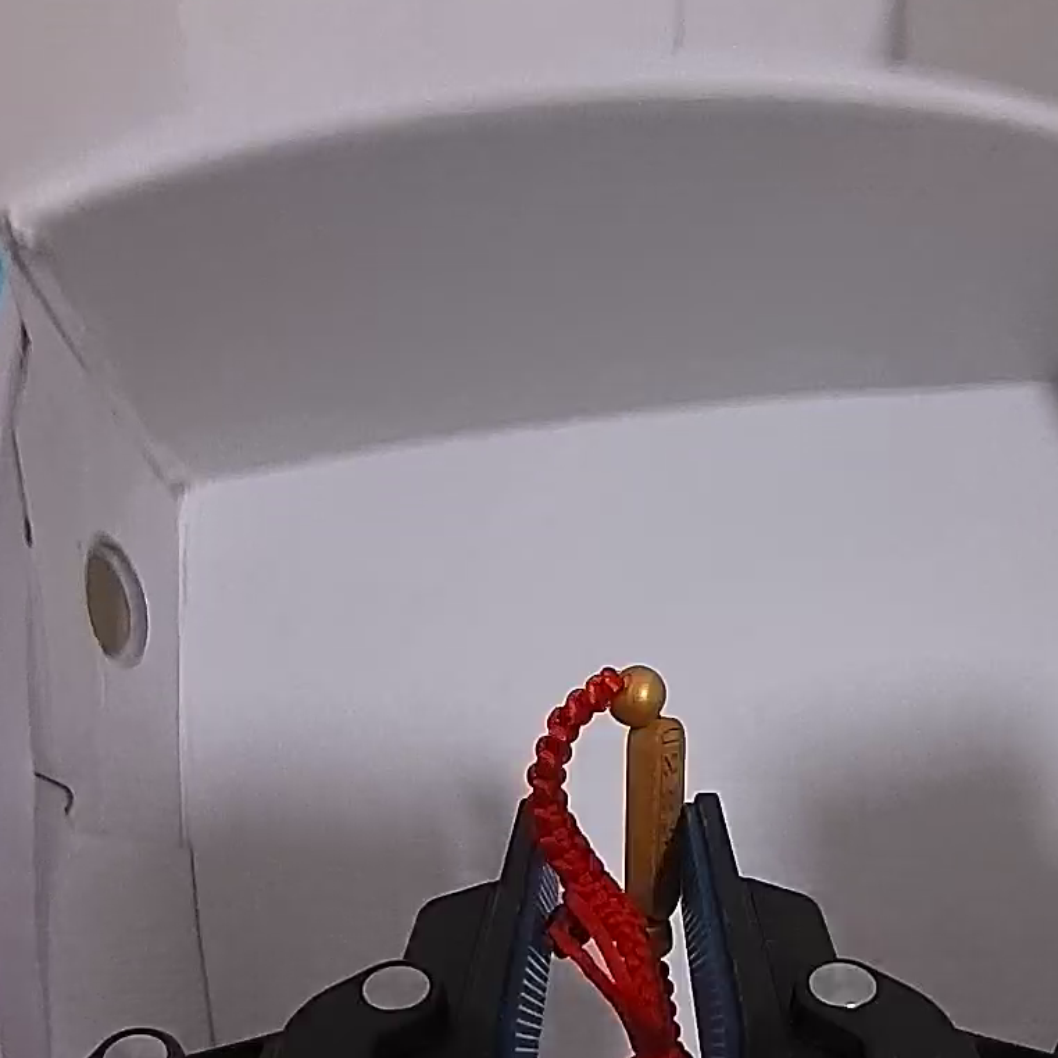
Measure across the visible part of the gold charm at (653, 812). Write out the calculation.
True size ≈ 3.6 cm
Edge pixels: (646, 667), (659, 927)
Size in pixels = sqrt((659 - 646)^2 + (927 - 667)^2) = 260 px
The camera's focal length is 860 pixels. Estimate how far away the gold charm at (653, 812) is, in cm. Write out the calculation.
Depth = focal length * true size / size in pixels = 860 * 3.6 / 260 = 11.9 cm
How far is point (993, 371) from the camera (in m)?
0.275
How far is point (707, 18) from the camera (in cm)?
32.7
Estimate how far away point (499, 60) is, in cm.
32.4
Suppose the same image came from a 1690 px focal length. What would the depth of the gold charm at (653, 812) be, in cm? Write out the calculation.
Depth = focal length * true size / size in pixels = 1690 * 3.6 / 260 = 23.4 cm
